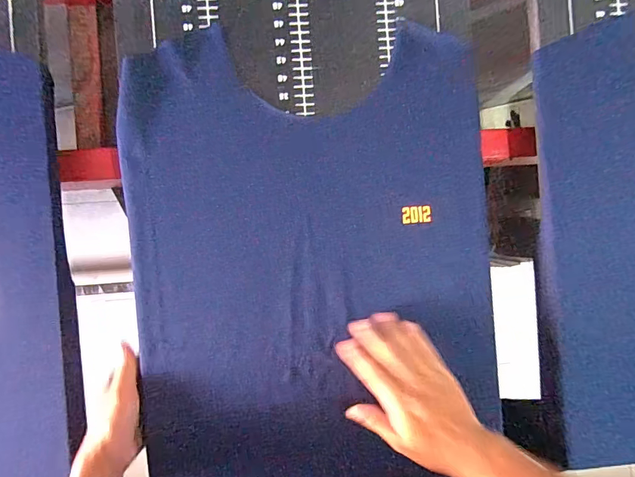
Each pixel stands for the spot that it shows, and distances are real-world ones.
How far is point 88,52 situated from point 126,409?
45.4cm

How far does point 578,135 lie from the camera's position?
1.637 feet

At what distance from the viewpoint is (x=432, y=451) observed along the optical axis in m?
0.407

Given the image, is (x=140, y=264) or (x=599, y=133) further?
(x=599, y=133)

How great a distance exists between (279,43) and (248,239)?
22.1cm

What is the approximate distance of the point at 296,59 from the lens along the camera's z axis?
462mm

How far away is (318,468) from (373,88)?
1.383ft

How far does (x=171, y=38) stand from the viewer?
442mm

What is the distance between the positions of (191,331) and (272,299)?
97 mm

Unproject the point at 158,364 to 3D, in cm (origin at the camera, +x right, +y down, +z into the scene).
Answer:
(-17.5, 13.7, 43.6)

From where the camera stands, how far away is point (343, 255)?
18.44 inches

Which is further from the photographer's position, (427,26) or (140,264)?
(427,26)

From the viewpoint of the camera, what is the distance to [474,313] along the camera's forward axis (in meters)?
0.475

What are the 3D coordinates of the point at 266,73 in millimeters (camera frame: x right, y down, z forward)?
(-58, -183, 459)

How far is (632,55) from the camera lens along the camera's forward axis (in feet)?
1.705

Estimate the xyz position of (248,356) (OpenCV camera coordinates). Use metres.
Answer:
(-0.079, 0.134, 0.458)

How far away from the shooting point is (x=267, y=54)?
459mm

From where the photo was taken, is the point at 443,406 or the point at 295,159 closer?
the point at 443,406

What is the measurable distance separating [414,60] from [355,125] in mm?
98

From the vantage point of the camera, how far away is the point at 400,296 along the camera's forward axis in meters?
0.474

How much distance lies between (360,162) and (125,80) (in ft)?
0.870
